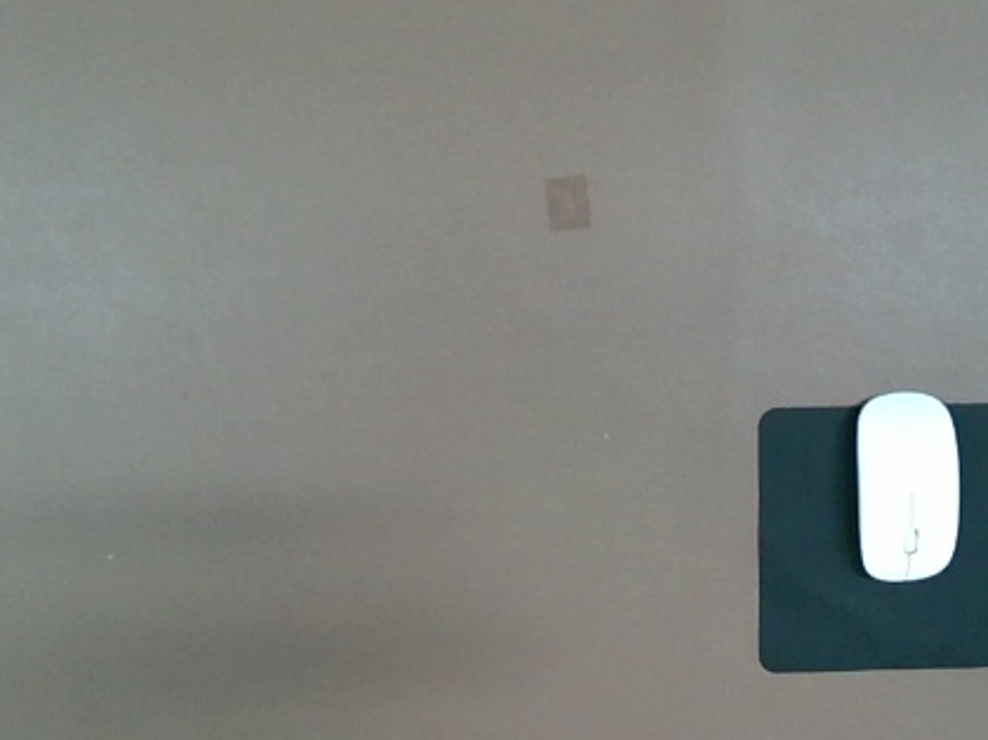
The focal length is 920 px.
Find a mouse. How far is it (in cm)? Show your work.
Location: (904, 430)
Endpoints: (907, 392), (907, 580)
Size in the image = 580 - 392 = 188 px
Physical size ≈ 11.1 cm
Depth = focal length · physical size / size in the image = 920 · 11.1 / 188 = 54.3 cm
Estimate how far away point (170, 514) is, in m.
0.55
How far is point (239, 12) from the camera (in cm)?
51.2
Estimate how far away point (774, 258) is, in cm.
53.2
